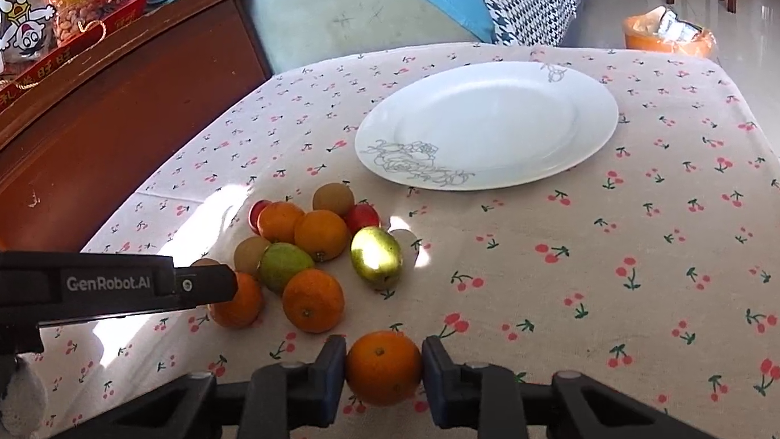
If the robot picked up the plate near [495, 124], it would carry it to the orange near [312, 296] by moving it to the left in the frame.
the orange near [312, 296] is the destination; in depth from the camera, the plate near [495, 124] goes closer
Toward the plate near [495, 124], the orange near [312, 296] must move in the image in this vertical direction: up.
